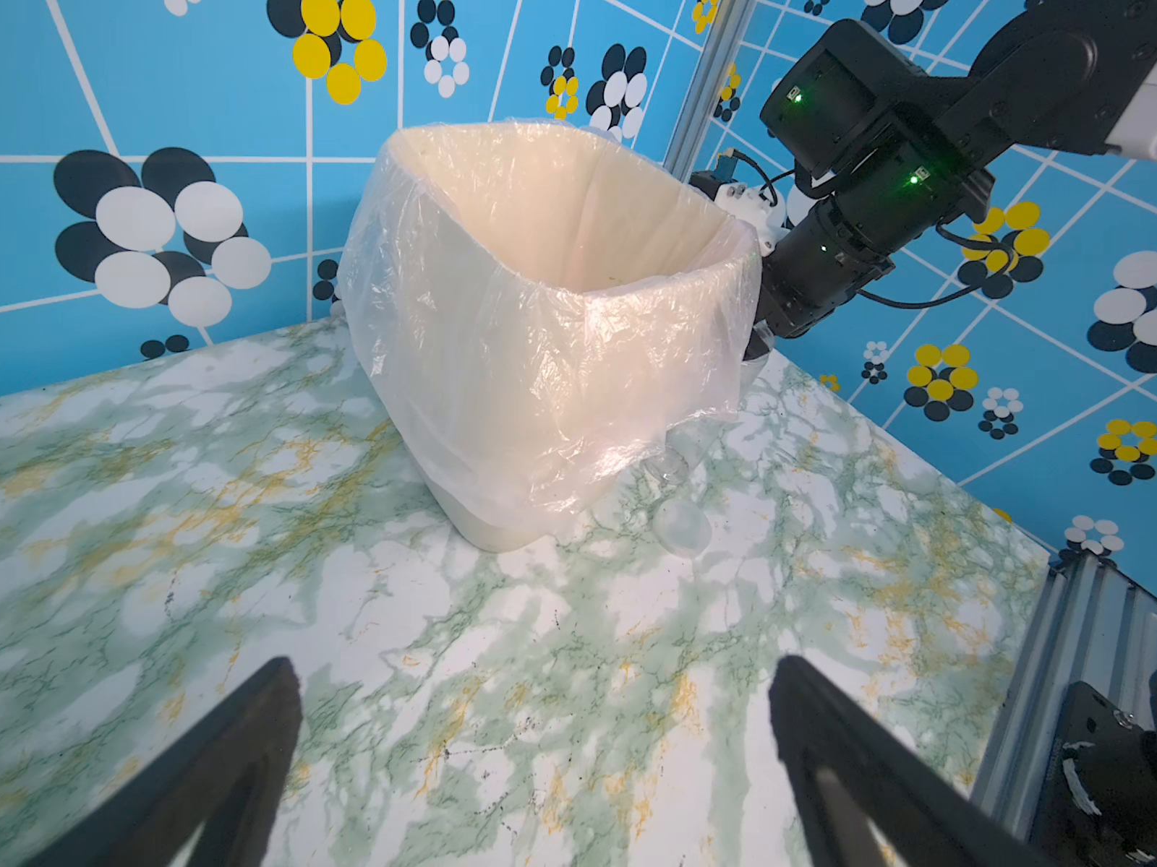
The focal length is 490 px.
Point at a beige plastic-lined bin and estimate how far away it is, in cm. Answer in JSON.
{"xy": [538, 326], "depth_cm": 23.3}
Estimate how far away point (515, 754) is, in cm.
33.3
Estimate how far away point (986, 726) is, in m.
0.420
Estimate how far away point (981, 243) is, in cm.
53.1
